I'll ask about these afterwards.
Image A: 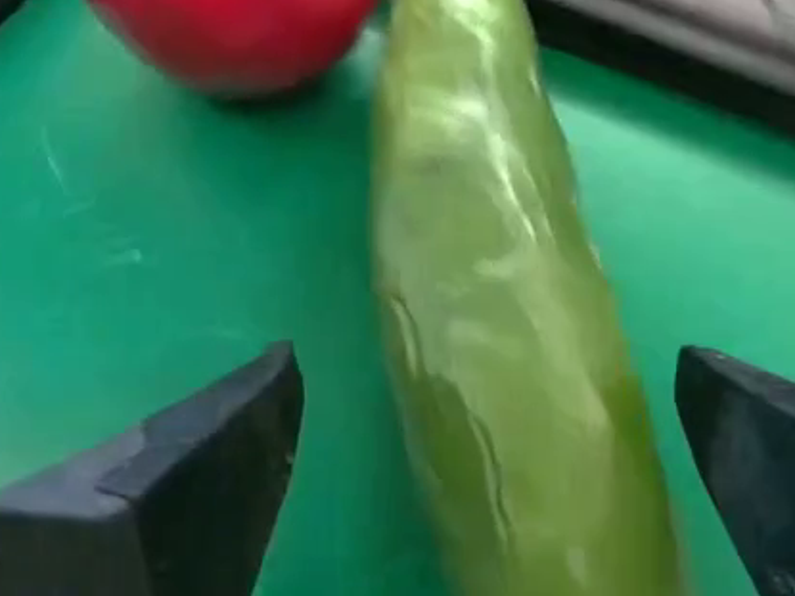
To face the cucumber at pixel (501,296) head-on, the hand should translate 0.1 centimetres right and 1.4 centimetres up.
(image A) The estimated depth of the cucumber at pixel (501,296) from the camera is 10.6 centimetres.
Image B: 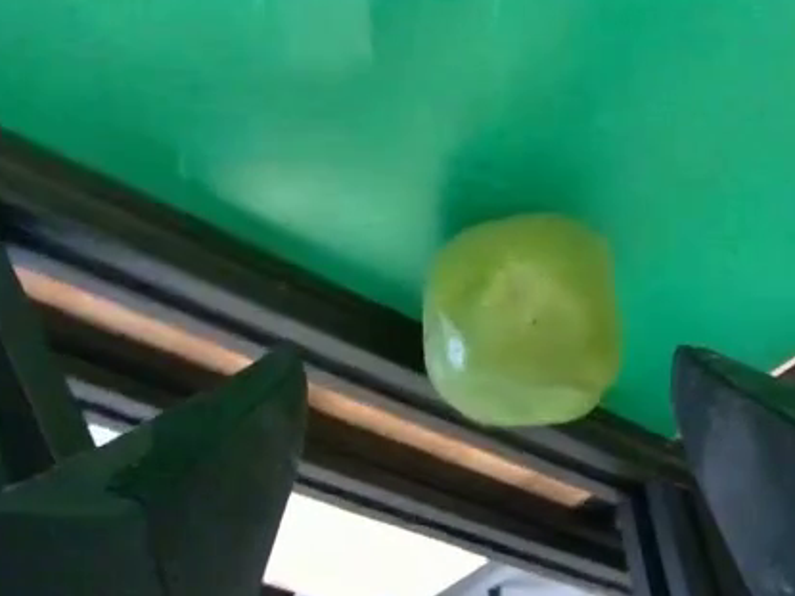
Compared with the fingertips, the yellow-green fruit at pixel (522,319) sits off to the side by 0.7 centimetres right.
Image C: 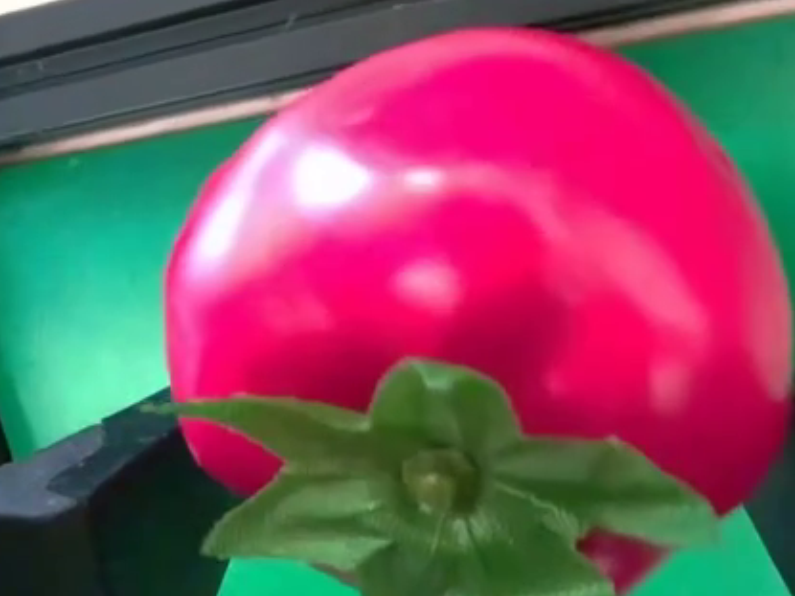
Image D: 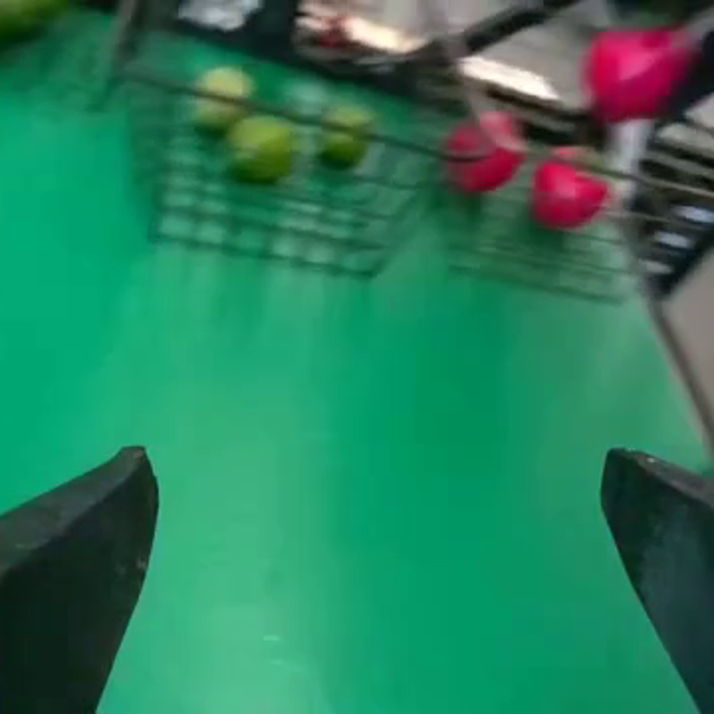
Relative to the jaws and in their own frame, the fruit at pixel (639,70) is 18.9 centimetres right, 9.3 centimetres up and 35.1 centimetres forward.
